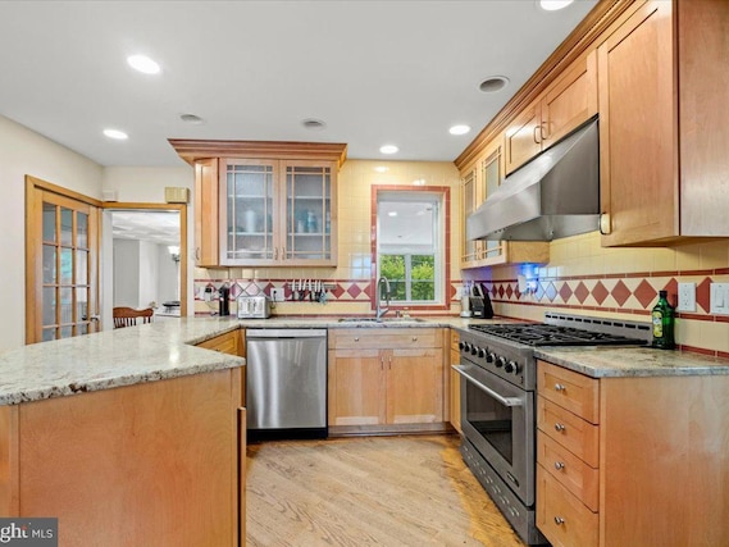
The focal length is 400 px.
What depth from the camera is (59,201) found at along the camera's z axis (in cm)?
349

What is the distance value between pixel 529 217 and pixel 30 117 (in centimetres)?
343

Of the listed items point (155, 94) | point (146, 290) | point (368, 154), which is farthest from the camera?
point (146, 290)

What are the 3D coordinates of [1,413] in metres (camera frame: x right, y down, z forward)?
(-0.85, 0.33, 0.96)

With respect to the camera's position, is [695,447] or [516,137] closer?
[695,447]

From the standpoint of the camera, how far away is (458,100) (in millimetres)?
2547

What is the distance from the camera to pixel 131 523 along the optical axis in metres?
1.08

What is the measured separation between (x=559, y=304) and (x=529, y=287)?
0.39m

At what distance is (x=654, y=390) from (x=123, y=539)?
5.57ft

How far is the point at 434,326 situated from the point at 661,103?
207 cm

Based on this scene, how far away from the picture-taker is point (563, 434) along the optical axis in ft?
5.08

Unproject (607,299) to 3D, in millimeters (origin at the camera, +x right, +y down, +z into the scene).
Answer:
(1324, 139, 2105)

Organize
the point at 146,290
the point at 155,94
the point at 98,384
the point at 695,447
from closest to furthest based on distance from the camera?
the point at 98,384
the point at 695,447
the point at 155,94
the point at 146,290

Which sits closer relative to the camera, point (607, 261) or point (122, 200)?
point (607, 261)

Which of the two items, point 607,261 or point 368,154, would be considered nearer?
point 607,261

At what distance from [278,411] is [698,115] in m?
2.99

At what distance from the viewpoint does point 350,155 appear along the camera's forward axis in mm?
3656

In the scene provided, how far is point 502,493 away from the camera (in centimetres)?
199

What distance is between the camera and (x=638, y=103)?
149 cm

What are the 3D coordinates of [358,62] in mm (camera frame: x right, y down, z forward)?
(-31, -1139, 2141)

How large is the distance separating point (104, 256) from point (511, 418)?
4.10 meters

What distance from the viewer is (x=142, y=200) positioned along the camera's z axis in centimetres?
403

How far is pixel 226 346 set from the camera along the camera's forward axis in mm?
2745
